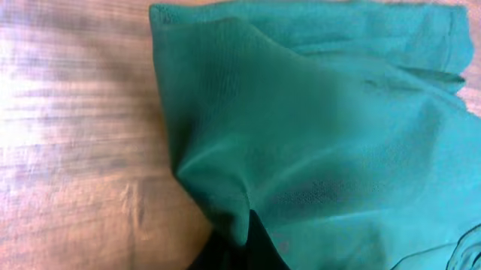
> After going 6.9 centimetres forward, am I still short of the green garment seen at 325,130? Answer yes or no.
No
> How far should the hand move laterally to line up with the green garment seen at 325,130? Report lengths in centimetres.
4.2 centimetres to the right or so.
